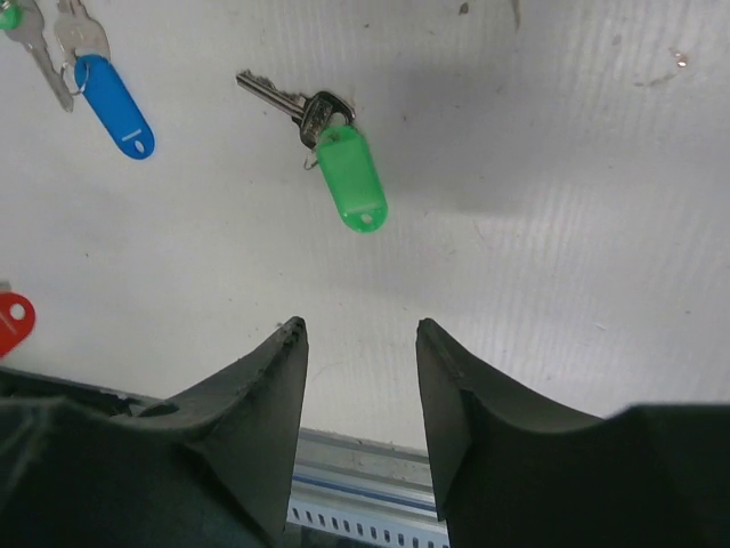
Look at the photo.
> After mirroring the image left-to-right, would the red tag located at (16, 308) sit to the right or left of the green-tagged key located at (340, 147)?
right
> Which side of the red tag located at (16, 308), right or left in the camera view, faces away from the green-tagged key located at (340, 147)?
left
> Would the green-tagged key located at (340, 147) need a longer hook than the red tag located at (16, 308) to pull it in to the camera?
no
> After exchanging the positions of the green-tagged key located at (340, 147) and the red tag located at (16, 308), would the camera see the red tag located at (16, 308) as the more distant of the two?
no
